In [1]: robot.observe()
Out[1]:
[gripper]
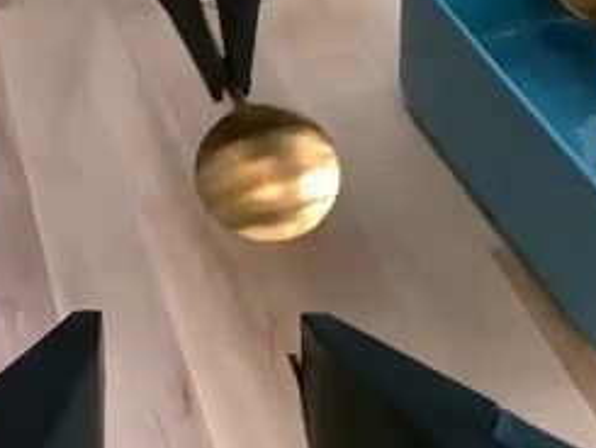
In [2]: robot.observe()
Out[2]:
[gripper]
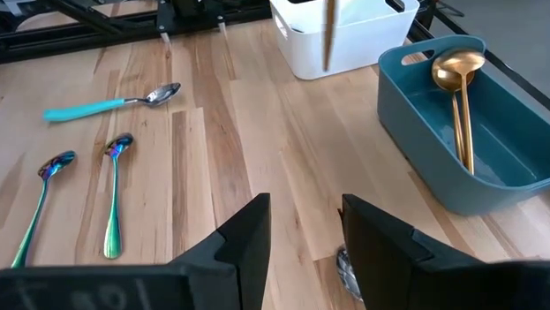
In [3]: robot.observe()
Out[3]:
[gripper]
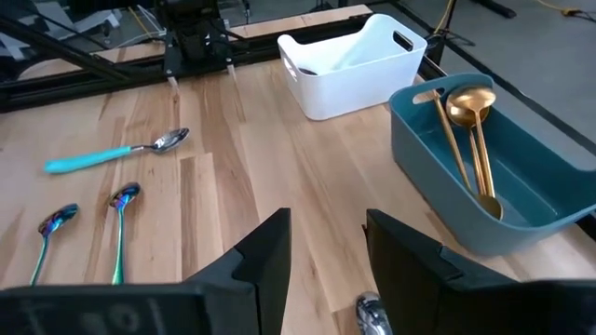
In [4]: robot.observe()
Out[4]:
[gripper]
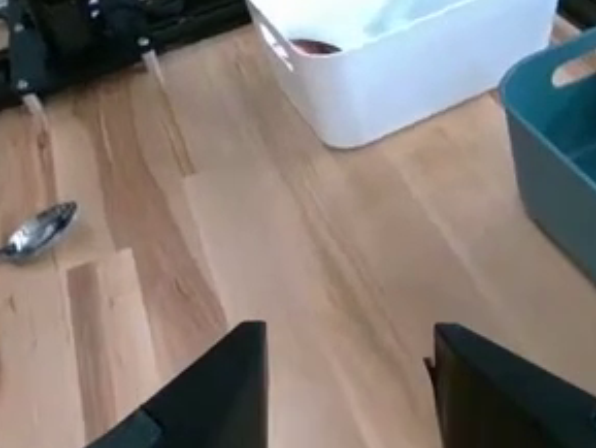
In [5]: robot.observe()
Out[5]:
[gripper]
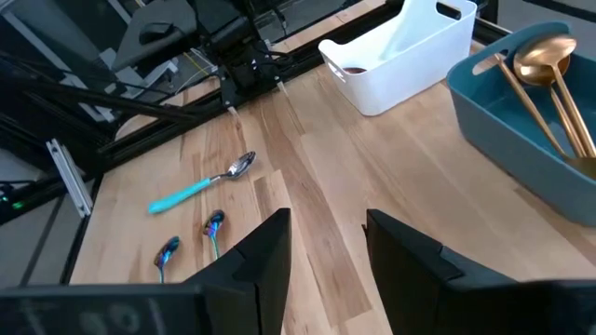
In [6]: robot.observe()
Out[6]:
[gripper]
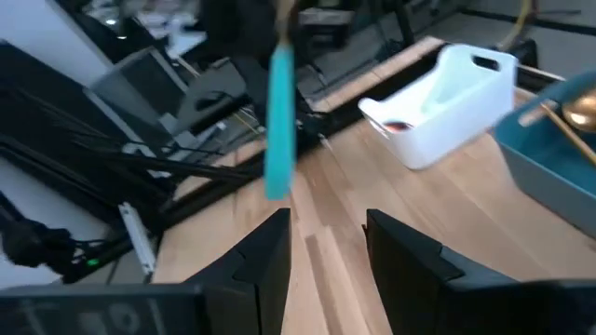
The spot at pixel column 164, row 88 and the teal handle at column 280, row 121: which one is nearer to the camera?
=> teal handle at column 280, row 121
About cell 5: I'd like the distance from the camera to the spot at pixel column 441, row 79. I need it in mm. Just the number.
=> 442
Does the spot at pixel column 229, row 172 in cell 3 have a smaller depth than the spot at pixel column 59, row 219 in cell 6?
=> Yes.
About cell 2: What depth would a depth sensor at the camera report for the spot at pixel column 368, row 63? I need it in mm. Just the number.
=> 442
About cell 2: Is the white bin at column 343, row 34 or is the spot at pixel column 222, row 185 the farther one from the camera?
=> white bin at column 343, row 34
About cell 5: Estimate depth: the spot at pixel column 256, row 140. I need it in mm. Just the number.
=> 513
